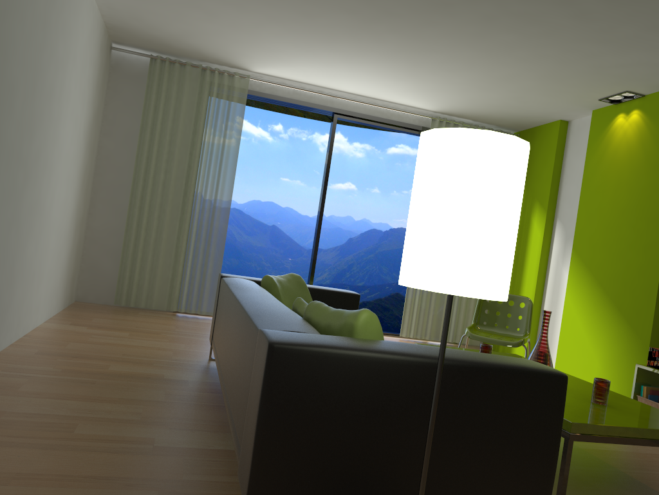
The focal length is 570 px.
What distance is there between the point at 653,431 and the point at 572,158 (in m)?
4.07

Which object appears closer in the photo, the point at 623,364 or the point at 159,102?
the point at 623,364

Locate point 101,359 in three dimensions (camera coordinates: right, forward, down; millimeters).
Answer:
(-1457, 3645, 713)

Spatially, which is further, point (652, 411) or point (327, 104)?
point (327, 104)

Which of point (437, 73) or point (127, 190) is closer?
point (437, 73)

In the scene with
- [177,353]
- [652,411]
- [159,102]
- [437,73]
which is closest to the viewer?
[652,411]

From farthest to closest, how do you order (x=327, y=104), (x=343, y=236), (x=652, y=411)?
(x=343, y=236) → (x=327, y=104) → (x=652, y=411)

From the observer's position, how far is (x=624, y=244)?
496 cm

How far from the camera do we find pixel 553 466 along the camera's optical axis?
1.86m

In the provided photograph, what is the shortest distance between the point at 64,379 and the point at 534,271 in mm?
4796

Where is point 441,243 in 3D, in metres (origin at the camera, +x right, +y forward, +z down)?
(0.27, 1.36, -0.01)

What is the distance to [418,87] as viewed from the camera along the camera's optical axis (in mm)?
5730

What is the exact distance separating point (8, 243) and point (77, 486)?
6.33ft

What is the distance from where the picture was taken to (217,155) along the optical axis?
6.01m

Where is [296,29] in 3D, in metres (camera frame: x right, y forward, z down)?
(-0.27, 4.66, -1.77)

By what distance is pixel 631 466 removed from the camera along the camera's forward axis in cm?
304

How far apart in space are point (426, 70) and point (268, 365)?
165 inches

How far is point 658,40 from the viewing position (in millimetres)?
3883

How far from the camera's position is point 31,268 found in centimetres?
393

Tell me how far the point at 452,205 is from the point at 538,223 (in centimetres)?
525

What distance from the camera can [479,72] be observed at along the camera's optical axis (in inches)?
198

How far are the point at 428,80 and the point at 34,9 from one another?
3.45 m

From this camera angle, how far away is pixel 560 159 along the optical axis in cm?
612
